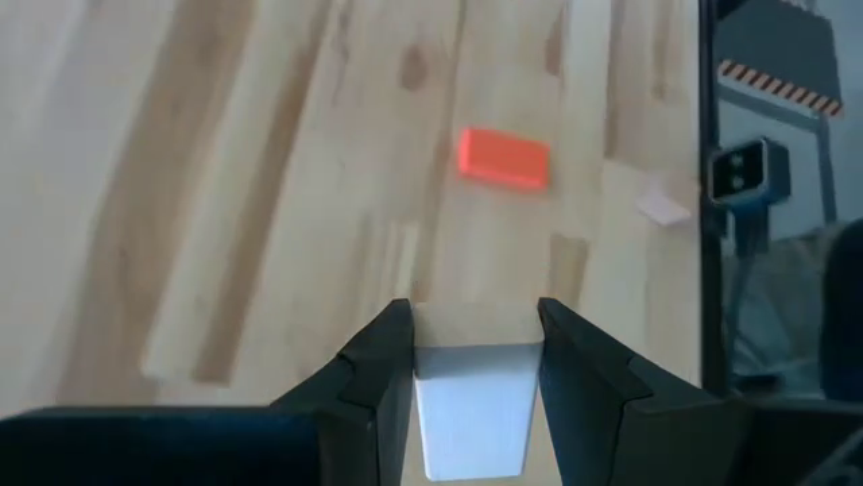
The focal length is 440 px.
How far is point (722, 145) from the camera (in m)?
0.38
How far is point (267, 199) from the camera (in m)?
0.26
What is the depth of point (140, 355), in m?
0.22
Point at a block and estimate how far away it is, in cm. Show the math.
Location: (504, 159)
Opposite edges: (459, 149), (548, 167)
Span in the image = √((548 − 459)² + (167 − 149)²) = 91 px
True span ≈ 6.4 cm
Distance from the camera = focal length × true span ÷ span in the image = 440 × 6.4 ÷ 91 = 30.9 cm
